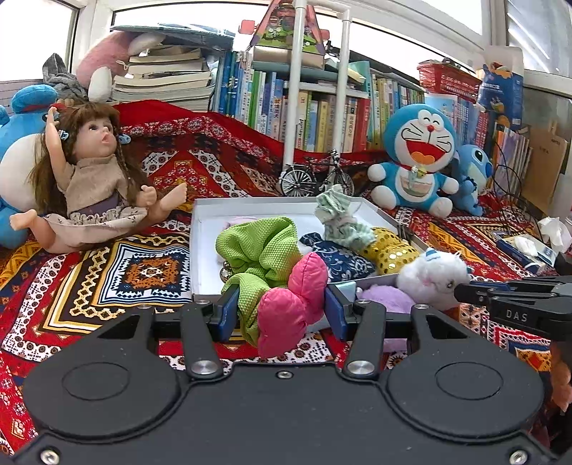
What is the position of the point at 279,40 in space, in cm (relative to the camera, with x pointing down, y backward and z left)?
(-42.7, -51.0, 1.1)

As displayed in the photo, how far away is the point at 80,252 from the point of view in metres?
0.27

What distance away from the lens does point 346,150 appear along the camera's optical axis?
610 mm

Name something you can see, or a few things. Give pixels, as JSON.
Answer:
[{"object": "pink-and-green fabric toy", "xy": [282, 286]}, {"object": "white box", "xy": [196, 250]}]

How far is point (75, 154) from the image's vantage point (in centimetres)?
27.9

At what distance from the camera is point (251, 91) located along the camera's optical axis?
1.597 ft

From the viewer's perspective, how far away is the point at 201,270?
29.0 cm

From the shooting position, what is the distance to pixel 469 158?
556 millimetres

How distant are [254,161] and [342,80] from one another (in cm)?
26.1

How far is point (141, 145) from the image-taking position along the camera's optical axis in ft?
1.39

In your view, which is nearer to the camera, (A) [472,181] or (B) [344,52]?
(B) [344,52]

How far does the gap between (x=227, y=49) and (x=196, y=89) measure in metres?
0.10

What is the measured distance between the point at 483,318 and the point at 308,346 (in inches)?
8.75

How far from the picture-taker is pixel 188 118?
16.43 inches

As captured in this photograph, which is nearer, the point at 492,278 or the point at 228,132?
the point at 492,278

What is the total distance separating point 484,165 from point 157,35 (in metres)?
0.81

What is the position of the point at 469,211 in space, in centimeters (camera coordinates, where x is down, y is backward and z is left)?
(-4.0, -58.7, -49.5)

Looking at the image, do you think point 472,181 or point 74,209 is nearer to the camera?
point 74,209
